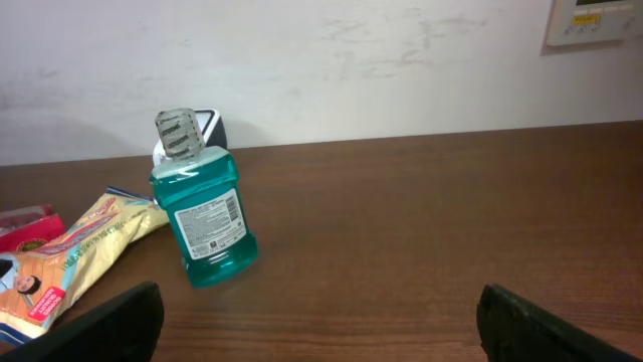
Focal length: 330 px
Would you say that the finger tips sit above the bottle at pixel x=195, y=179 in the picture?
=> No.
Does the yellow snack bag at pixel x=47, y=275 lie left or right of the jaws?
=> Left!
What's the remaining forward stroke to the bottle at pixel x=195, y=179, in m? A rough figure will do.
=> I'd say 0.18 meters.
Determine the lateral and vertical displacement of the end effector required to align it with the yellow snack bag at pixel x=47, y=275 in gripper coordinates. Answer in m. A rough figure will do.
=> It's 0.26 meters to the left and 0.14 meters down in the gripper's frame.
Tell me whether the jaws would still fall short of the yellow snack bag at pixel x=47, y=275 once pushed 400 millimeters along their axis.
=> No.
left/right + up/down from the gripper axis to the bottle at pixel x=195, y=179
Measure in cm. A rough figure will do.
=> Aligning the claw with the bottle at pixel x=195, y=179 in the gripper frame takes 11 centimeters to the left and 4 centimeters down.
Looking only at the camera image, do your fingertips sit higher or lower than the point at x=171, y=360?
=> In the camera image, the fingertips appear higher than the point at x=171, y=360.
